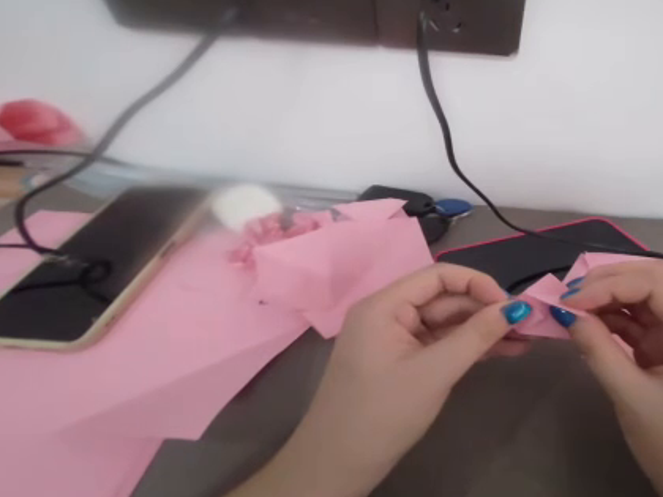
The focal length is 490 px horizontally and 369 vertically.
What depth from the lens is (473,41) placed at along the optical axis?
24.6 centimetres

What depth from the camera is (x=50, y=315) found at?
1.438 feet

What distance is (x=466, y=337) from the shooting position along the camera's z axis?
23.3 cm

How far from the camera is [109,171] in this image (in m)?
0.48

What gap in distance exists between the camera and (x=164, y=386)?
0.32 m

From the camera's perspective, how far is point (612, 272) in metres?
0.22

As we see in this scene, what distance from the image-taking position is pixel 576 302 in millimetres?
220

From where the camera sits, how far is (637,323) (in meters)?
0.24

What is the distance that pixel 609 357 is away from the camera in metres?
0.21
